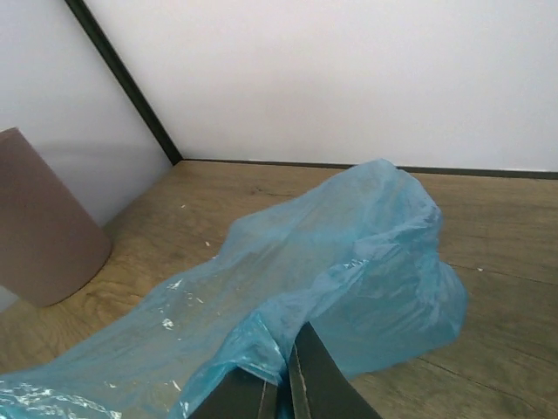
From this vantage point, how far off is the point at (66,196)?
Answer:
25.7 inches
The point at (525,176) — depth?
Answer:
18.0 inches
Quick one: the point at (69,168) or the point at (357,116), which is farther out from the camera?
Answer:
the point at (69,168)
